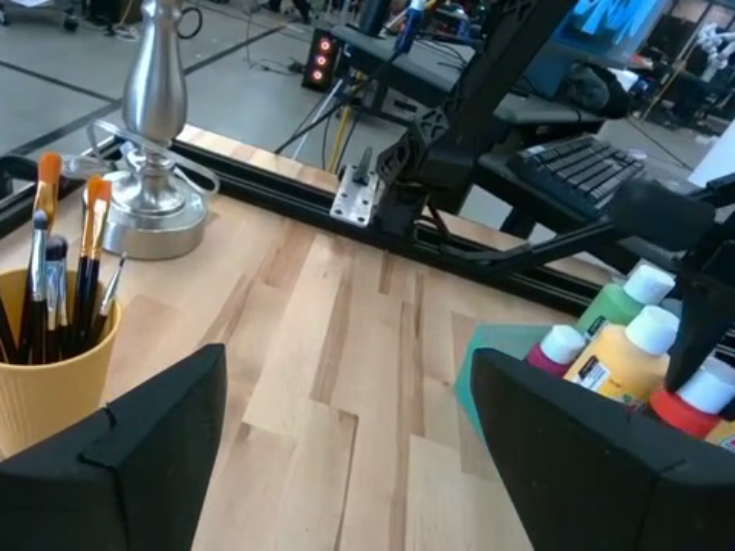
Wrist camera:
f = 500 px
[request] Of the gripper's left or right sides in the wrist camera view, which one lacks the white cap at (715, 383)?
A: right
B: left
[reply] B
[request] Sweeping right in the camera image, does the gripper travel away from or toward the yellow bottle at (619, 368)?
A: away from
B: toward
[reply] B
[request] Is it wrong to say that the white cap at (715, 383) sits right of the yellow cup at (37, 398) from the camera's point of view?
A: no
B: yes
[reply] A
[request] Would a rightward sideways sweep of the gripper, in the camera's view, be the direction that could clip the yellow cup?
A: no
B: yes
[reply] A
